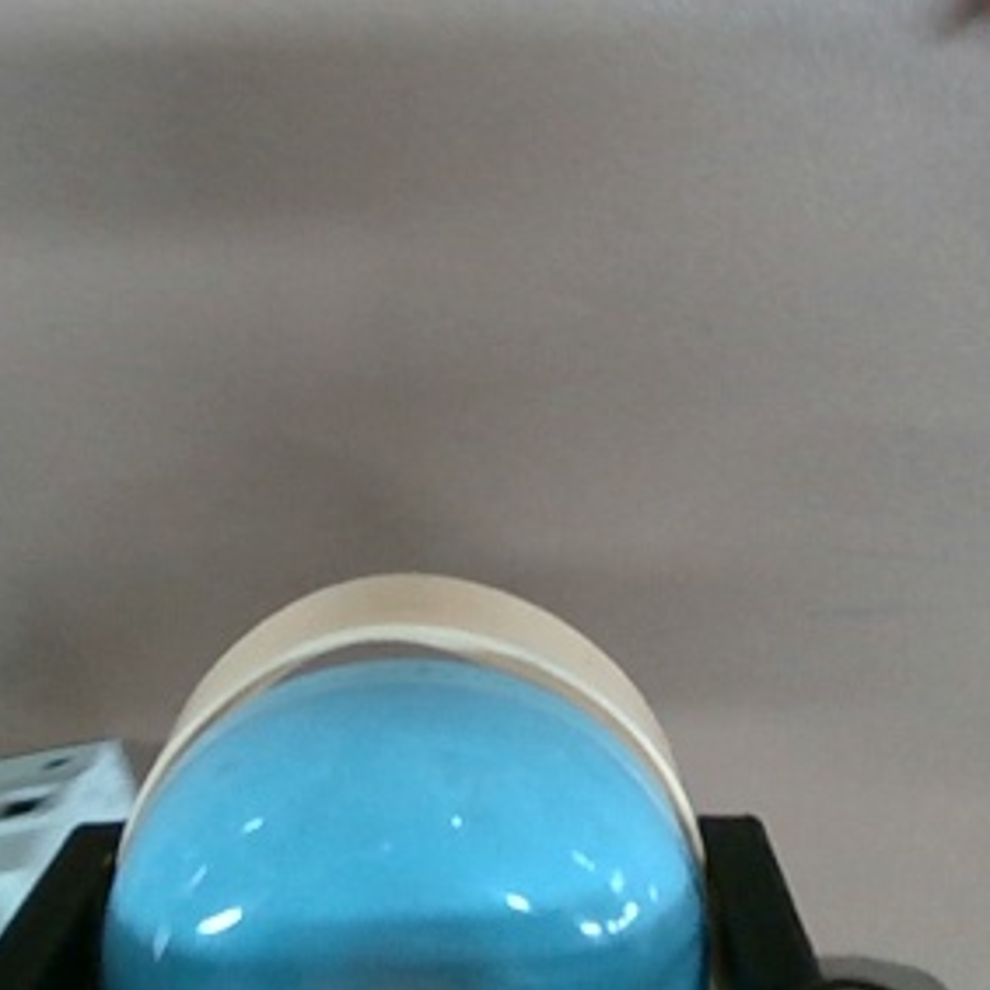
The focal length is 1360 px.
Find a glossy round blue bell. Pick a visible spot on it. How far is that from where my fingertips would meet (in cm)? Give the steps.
Where the fingertips would meet: pixel (415, 872), depth ≈ 16.4 cm
Glossy round blue bell: pixel (407, 942), depth ≈ 11.4 cm
Ahead = object depth - fingertip depth = 11.4 - 16.4 = -5.0 cm
Right of the fingertips ≈ 0.3 cm
Down from the fingertips ≈ -1.2 cm
Distance = √(ahead² + right² + down²) = √((-5.0)² + 0.3² + (-1.2)²) = 5.2 cm
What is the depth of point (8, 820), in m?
0.22
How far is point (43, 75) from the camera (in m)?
0.21
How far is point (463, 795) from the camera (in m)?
0.12
